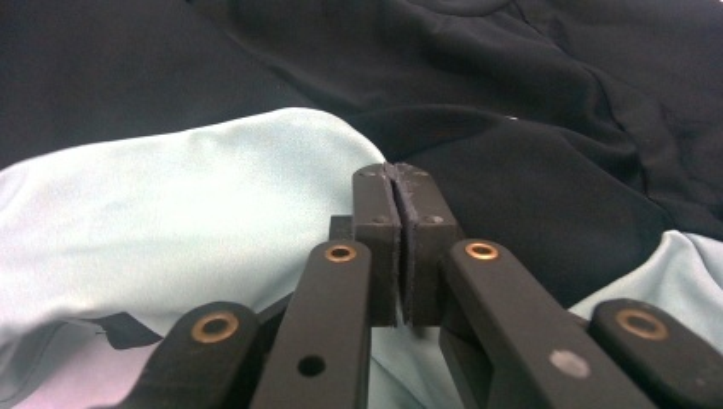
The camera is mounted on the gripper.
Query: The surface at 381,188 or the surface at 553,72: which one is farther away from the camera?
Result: The surface at 553,72
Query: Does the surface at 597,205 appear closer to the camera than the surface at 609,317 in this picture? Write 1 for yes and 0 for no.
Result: 0
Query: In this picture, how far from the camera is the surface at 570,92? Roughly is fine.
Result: 6 in
